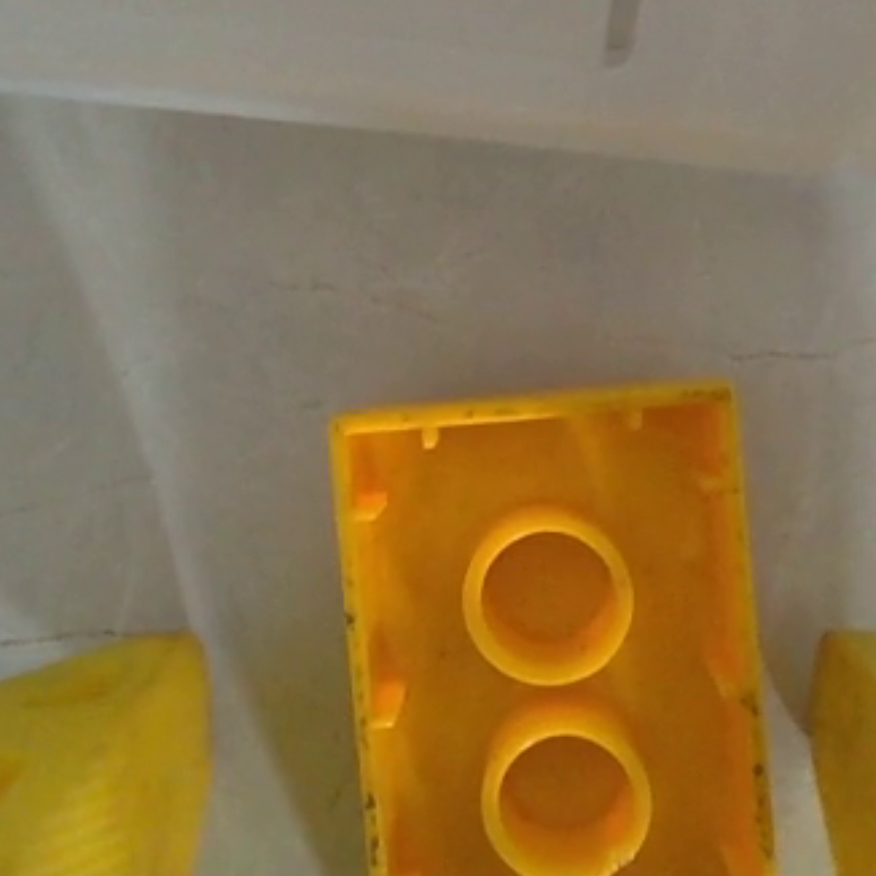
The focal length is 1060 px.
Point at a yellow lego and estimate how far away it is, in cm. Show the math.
Location: (549, 605)
Edges: (354, 689), (756, 656)
Apparent size = √((756 − 354)² + (689 − 656)²) = 403 px
True size ≈ 3.1 cm
Depth = focal length × true size / apparent size = 1060 × 3.1 / 403 = 8.2 cm
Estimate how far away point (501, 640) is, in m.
0.082
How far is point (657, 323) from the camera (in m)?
0.095
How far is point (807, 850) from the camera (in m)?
0.093
